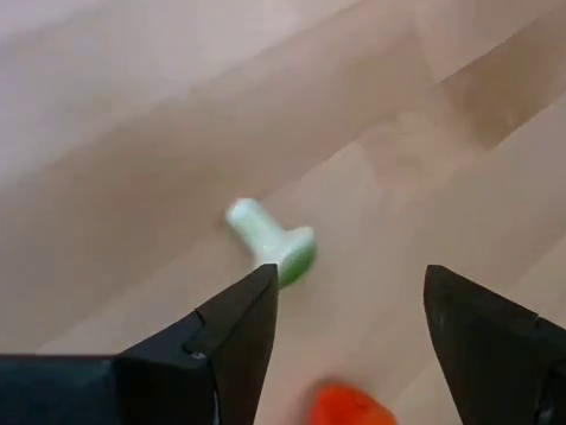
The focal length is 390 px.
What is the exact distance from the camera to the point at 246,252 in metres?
0.139

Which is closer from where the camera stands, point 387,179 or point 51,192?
point 51,192

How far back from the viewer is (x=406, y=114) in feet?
0.524

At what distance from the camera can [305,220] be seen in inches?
5.83

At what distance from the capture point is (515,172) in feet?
0.661

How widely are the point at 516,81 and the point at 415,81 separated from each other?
0.227 ft

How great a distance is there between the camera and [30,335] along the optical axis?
0.374 feet

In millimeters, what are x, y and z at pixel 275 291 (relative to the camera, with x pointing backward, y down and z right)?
(-101, 21, -2)

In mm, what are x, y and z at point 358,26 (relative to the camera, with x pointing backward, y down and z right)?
(-142, -69, 28)

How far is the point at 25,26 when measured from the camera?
0.100 m

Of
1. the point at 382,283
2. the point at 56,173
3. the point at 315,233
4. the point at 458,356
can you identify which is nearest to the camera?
the point at 458,356

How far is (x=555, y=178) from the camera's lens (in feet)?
0.720

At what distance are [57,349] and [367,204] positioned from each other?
120mm

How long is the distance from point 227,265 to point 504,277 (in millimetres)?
172

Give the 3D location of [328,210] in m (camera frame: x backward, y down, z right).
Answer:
(-0.152, -0.001, 0.018)

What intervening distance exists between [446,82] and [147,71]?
0.410 feet

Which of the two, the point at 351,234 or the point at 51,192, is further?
the point at 351,234

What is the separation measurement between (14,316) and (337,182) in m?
0.113

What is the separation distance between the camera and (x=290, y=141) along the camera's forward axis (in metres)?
0.139

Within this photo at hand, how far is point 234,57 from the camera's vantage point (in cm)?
12.4

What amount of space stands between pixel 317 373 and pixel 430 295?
0.319ft

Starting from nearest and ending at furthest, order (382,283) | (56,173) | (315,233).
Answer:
(56,173), (315,233), (382,283)

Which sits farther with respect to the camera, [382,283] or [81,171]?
[382,283]
